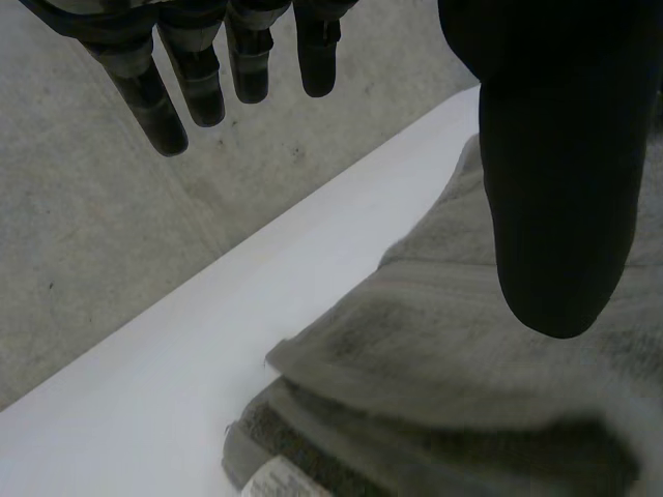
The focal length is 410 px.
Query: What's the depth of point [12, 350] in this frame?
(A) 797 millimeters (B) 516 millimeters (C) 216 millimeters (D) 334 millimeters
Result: B
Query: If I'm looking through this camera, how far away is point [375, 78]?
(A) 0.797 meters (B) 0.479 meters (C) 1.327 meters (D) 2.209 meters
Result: A
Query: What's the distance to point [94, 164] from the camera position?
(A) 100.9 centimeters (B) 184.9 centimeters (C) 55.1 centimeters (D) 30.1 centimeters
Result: C
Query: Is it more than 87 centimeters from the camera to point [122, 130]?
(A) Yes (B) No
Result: B
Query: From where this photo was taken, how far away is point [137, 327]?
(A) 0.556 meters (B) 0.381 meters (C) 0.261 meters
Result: A
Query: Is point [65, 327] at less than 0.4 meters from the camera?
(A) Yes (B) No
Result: B
